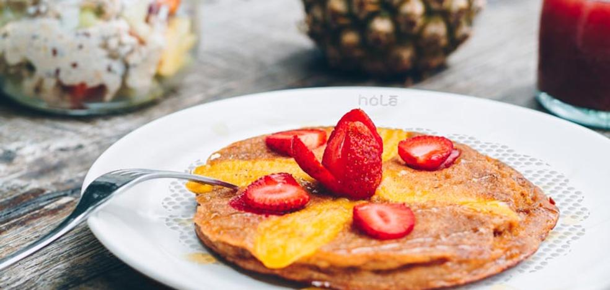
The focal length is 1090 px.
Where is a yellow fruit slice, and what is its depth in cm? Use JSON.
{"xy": [437, 196], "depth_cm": 48.6}
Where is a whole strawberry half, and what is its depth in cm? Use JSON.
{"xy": [346, 158], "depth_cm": 47.7}
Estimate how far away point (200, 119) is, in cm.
58.8
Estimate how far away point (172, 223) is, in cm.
48.9
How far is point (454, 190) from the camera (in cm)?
49.2
